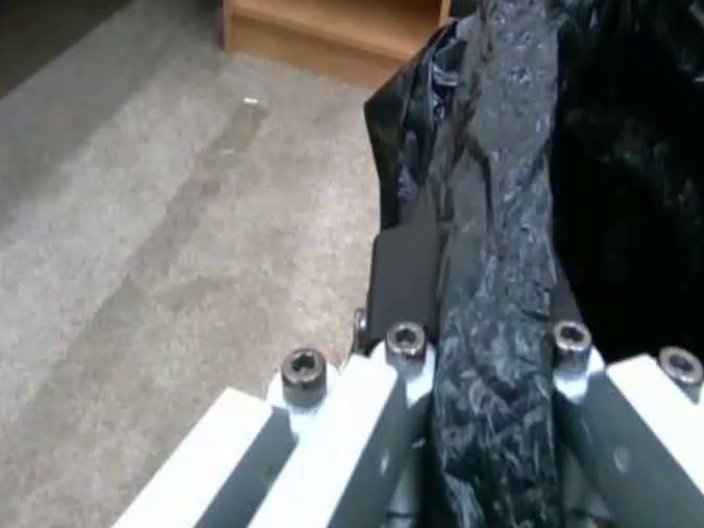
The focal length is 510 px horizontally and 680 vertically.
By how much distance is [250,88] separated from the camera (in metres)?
0.868

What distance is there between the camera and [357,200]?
717 millimetres

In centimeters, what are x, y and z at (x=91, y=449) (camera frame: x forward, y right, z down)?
(46.8, -22.1, 11.8)

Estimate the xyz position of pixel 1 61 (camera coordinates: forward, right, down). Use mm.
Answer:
(829, -537, -236)

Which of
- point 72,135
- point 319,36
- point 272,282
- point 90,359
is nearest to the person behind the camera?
point 90,359

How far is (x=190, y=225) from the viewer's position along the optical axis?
0.650m

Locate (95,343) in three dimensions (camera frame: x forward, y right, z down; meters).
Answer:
(0.533, -0.250, 0.058)

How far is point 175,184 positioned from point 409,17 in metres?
0.528

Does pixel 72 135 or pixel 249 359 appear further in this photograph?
pixel 72 135

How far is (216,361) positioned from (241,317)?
0.051 m

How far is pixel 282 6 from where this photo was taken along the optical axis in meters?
0.931

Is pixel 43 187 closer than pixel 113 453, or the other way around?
pixel 113 453

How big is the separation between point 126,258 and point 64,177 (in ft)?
0.499

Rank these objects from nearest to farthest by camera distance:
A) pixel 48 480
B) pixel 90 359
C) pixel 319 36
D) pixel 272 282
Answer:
pixel 48 480, pixel 90 359, pixel 272 282, pixel 319 36

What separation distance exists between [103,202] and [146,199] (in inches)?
1.87

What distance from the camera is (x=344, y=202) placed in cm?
71.1

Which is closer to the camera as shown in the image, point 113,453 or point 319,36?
point 113,453

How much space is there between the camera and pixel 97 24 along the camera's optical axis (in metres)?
0.939

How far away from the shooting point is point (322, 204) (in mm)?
706

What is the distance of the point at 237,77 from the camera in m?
0.882

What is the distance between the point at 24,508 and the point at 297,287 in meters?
0.286

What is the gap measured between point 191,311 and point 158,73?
42.4cm

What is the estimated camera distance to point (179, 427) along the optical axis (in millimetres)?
488
